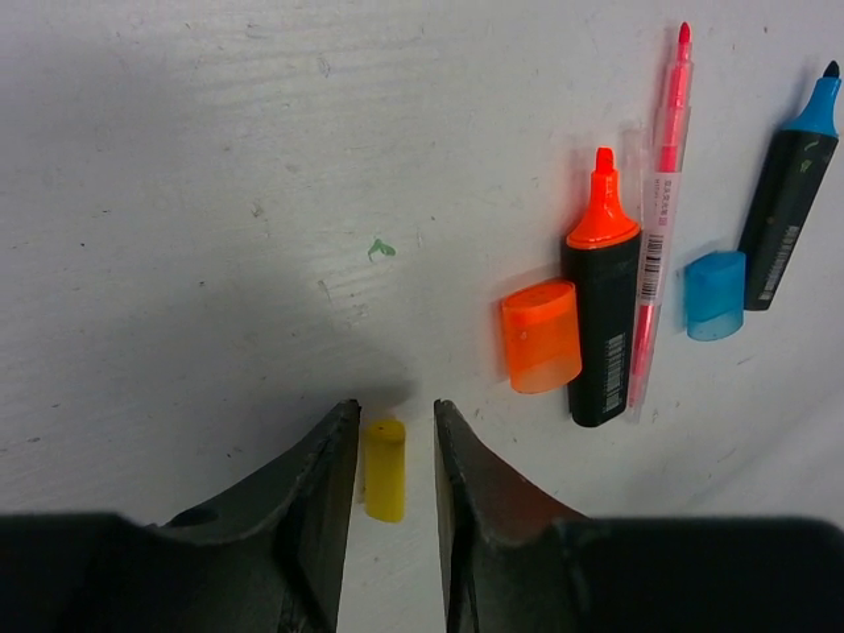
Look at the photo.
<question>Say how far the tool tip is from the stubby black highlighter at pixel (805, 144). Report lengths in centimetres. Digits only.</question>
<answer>18.5</answer>
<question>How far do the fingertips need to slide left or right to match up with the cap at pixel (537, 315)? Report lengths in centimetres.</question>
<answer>right: 4.1</answer>
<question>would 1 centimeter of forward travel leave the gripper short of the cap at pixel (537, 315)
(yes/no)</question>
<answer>Yes</answer>
